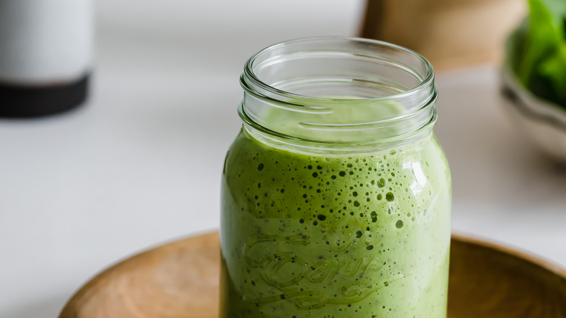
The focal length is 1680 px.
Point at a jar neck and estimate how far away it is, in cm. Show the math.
Pixel: (337, 95)
Opposite edges: (245, 95), (437, 97)
Size in the image = √((437 - 245)² + (97 - 95)²) = 192 px
Real size ≈ 6.9 cm
Depth = focal length × real size / size in the image = 1680 × 6.9 / 192 = 60.4 cm
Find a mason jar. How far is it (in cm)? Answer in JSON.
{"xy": [334, 231], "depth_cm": 57.0}
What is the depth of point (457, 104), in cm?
96.2
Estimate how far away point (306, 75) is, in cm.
64.3
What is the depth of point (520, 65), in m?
0.884
